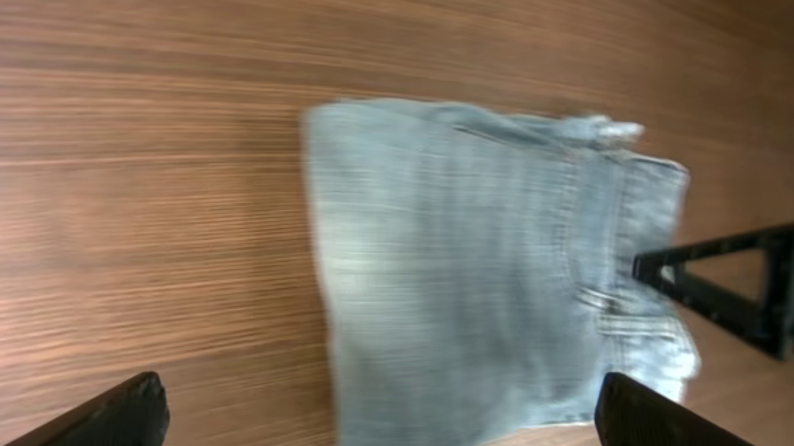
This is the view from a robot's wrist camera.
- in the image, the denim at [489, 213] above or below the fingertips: above
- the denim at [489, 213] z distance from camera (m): 0.30
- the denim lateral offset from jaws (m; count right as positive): +0.07
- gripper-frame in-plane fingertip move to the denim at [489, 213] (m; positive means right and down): [+0.07, +0.04]
